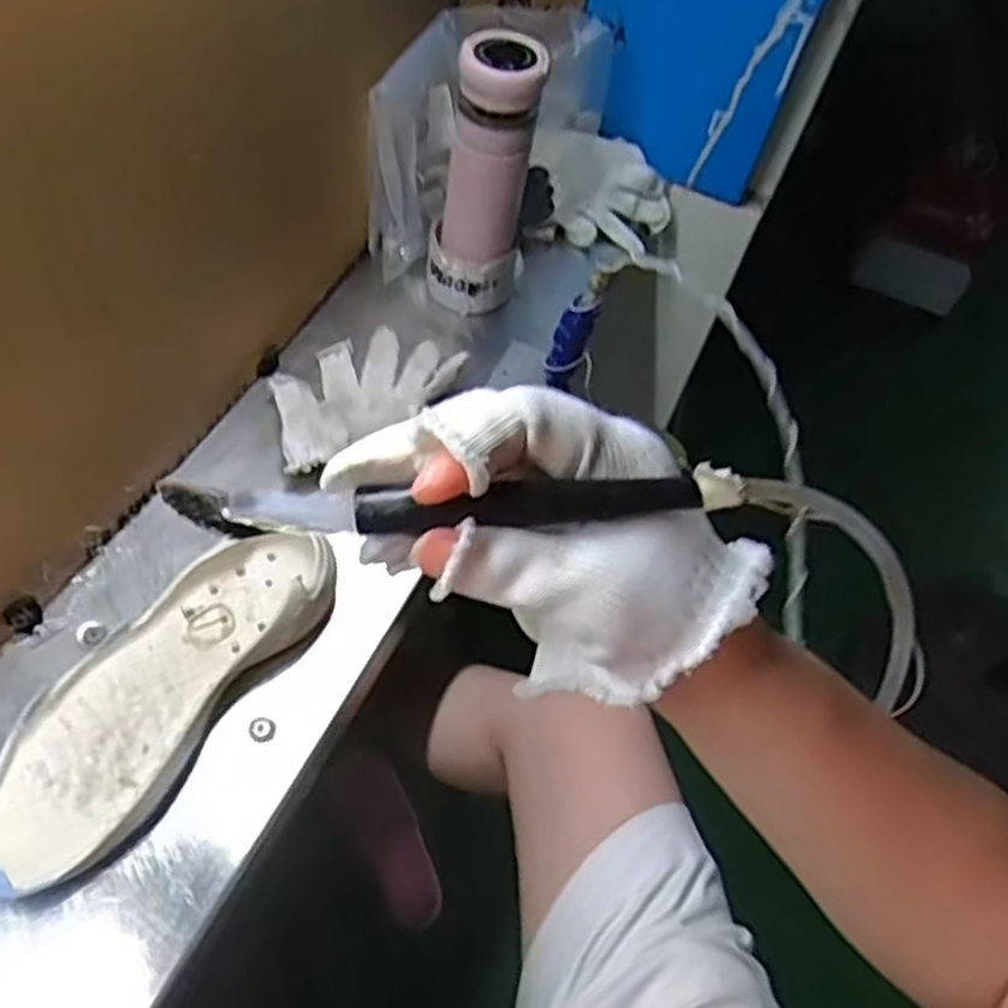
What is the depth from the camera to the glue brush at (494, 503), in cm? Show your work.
Edge pixels: (173, 510), (745, 495)
Actual size across the view ≈ 16.7 cm
Size in the image = sqrt((745 - 173)^2 + (510 - 495)^2) = 572 px
Focal length ≈ 870 px
Distance = focal length * actual size / size in the image = 870 * 16.7 / 572 = 25.4 cm
